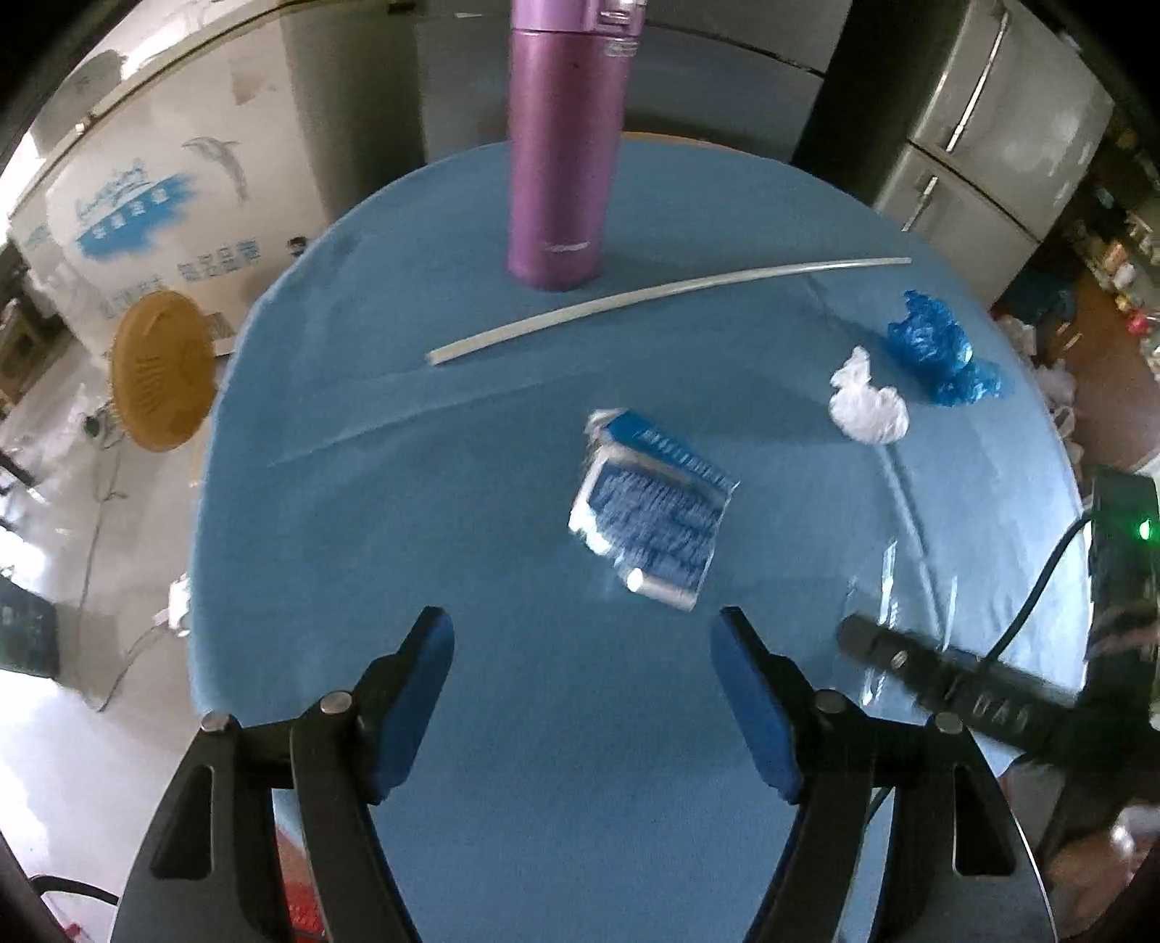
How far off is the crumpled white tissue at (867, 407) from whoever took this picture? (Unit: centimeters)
Approximately 22.7 cm
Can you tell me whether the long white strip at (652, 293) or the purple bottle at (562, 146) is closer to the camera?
The purple bottle
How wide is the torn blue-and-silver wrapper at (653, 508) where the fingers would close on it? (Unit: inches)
Approximately 2.6 in
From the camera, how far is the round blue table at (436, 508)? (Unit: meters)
Approximately 0.201 m
